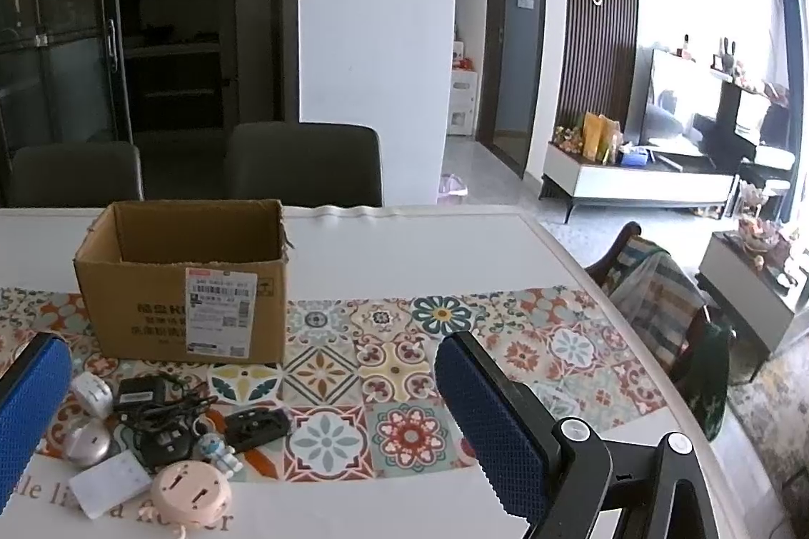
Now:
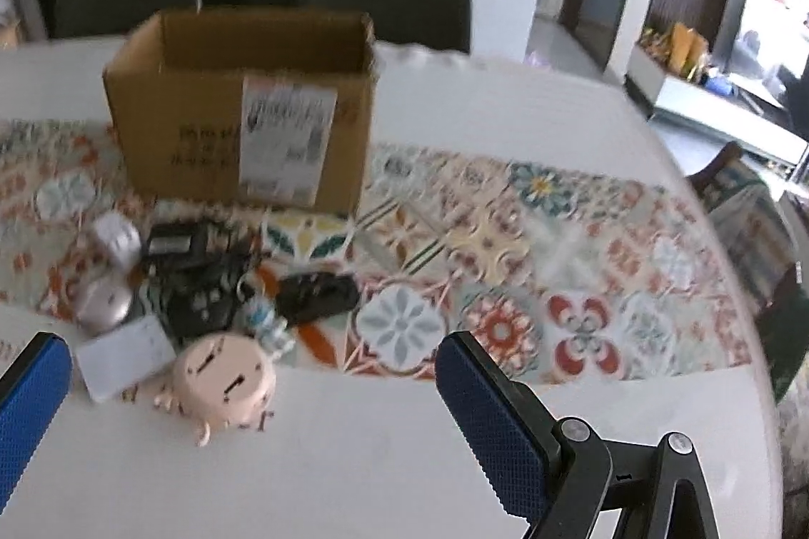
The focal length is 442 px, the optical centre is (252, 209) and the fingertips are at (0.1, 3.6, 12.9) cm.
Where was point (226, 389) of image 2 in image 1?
[193, 499]
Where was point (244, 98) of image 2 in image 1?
[187, 283]
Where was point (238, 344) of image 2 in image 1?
[199, 467]
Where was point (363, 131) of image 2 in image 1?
[281, 301]
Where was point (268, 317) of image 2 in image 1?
[220, 447]
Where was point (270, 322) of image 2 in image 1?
[222, 450]
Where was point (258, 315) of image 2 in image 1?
[212, 445]
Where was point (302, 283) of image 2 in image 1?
[243, 418]
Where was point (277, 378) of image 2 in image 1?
[232, 491]
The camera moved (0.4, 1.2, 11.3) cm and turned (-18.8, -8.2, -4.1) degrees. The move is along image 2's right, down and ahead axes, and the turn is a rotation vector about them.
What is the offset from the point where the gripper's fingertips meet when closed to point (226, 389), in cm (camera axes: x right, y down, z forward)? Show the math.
Same point in image 1: (193, 499)
Lens distortion: too large to triangulate
Estimated depth ≈ 27.8 cm
Right of the camera ≈ -1.8 cm
Down from the camera ≈ 12.0 cm
Offset = (right, down, depth) - fingertips = (-1.8, 12.0, 27.8) - (0.1, 3.6, 12.9) = (-1.9, 8.4, 14.9) cm
Between the fingers? no
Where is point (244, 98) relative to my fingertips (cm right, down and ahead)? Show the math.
Same point in image 1: (187, 283)
Lens distortion: too large to triangulate
Estimated depth ≈ 35.4 cm
Right of the camera ≈ -0.7 cm
Down from the camera ≈ -9.1 cm
Offset = (right, down, depth) - fingertips = (-0.7, -9.1, 35.4) - (0.1, 3.6, 12.9) = (-0.8, -12.7, 22.5) cm
Between the fingers? no
